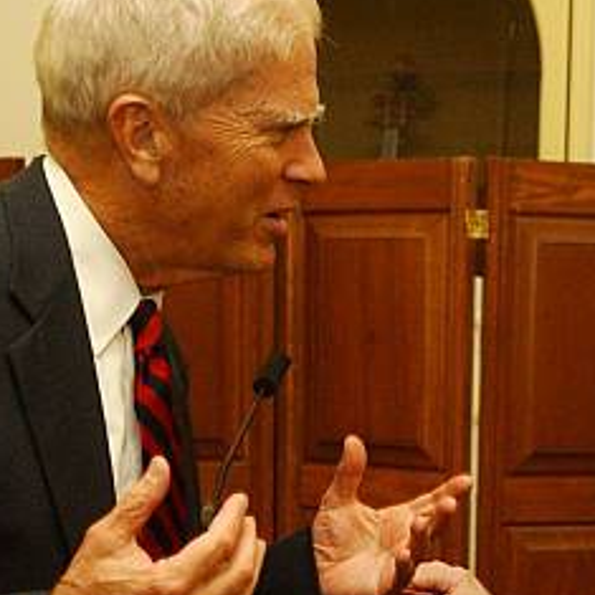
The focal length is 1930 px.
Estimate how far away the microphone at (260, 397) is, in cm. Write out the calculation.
Edge pixels: (284, 350), (203, 514)
Physical size parallel to the image plane ≈ 19.3 cm
Size in the image = √((284 − 203)² + (514 − 350)²) = 183 px
Depth = focal length × physical size / size in the image = 1930 × 19.3 / 183 = 203.5 cm
